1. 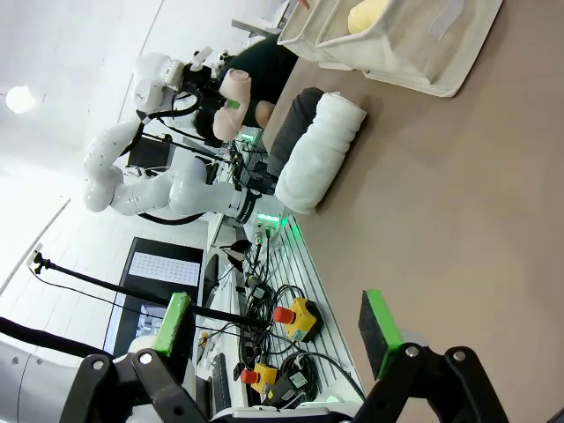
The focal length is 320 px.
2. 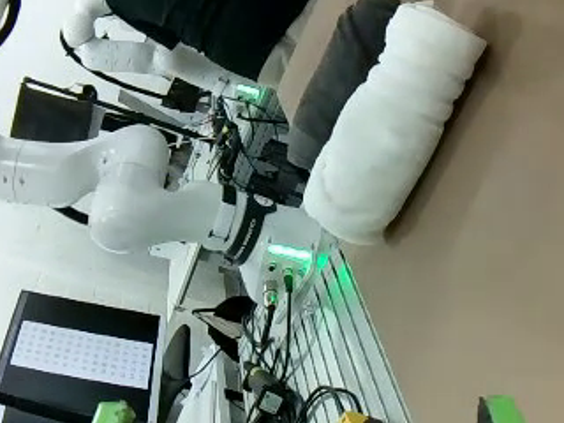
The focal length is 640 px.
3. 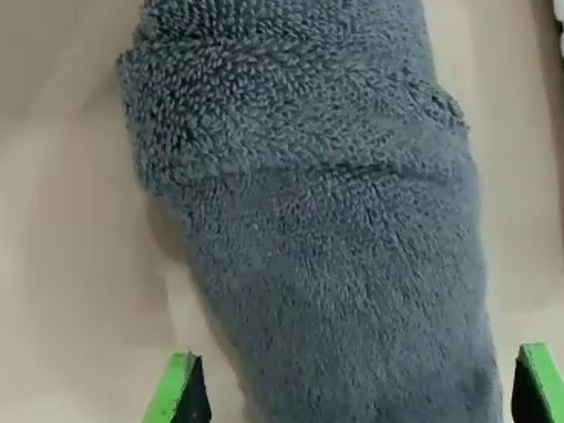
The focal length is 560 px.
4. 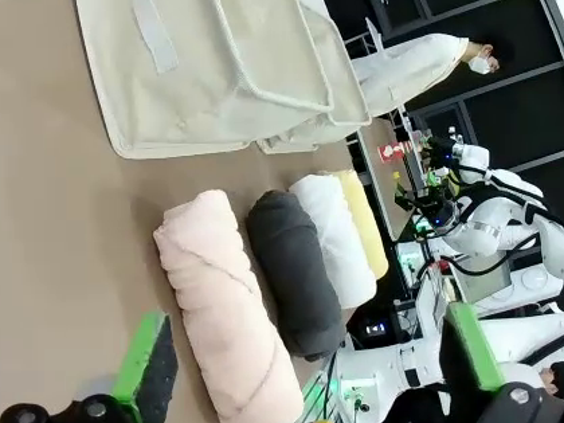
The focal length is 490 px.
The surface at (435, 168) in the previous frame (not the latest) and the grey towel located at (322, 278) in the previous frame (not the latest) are 3.5 cm apart.
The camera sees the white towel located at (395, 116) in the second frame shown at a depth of 50.6 cm.
